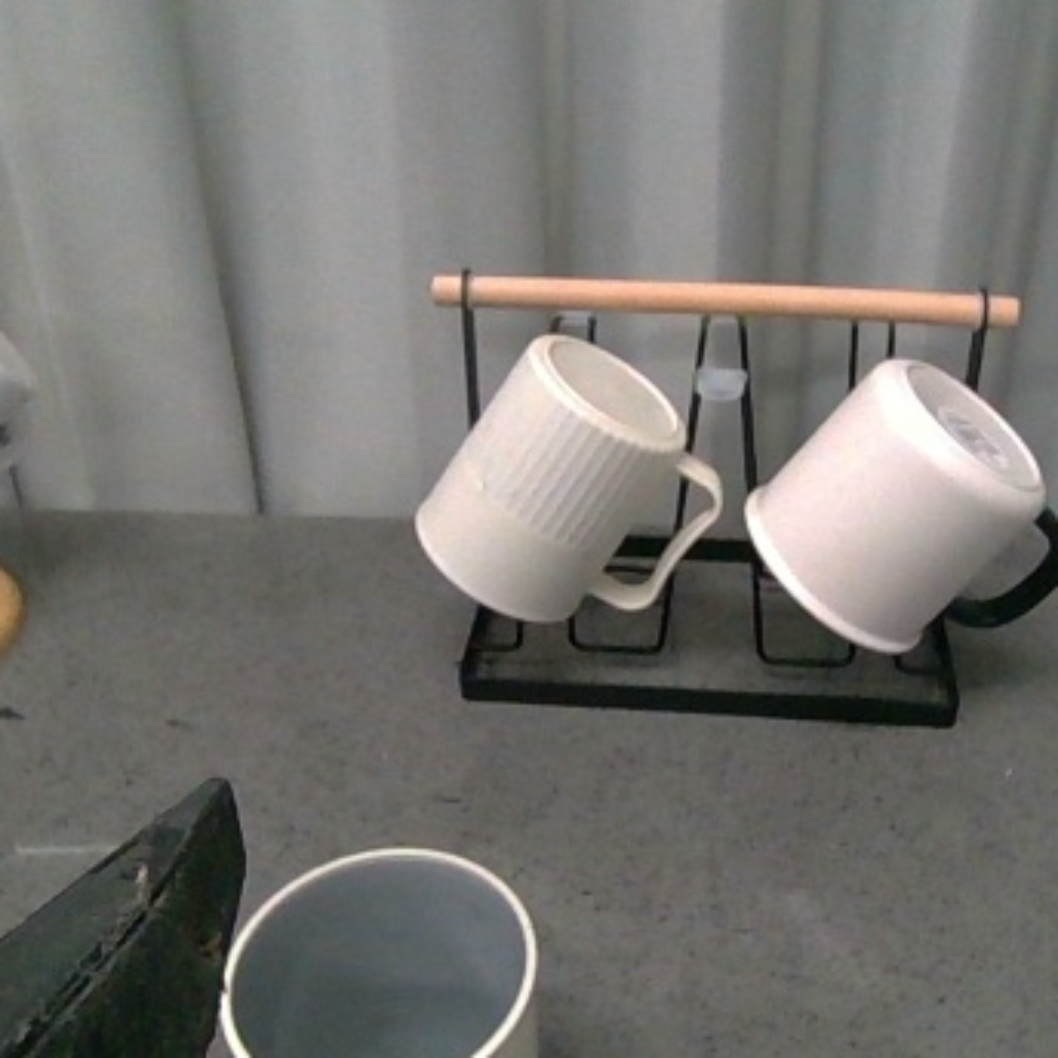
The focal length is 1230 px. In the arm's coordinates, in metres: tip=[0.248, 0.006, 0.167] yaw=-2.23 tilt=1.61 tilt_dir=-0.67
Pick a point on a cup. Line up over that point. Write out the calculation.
Cup: at (382, 982)
Spot straight below the gripper: below the image
Offset right in the image ≈ -0.087 m
Offset up in the image ≈ 0.191 m
Image right, in the arm's axes = (cos(yaw), sin(yaw)) = (cos(-2.23), sin(-2.23)) = (-0.612, -0.790)
Image up, in the arm's axes = (-sin(yaw), cos(yaw)) = (0.790, -0.612)
Move = offset right · image right + offset up · image up = -0.087 · (-0.612, -0.790) + 0.191 · (0.790, -0.612) = (0.204, -0.048) m
New position = tip + move = (0.248, 0.006) + (0.204, -0.048) = (0.452, -0.042) m
Length of the move = √(0.204² + (-0.048)²) = 0.210 m
Already lined up (within 0.02 m)? 0.210 ≥ 0.02, so no
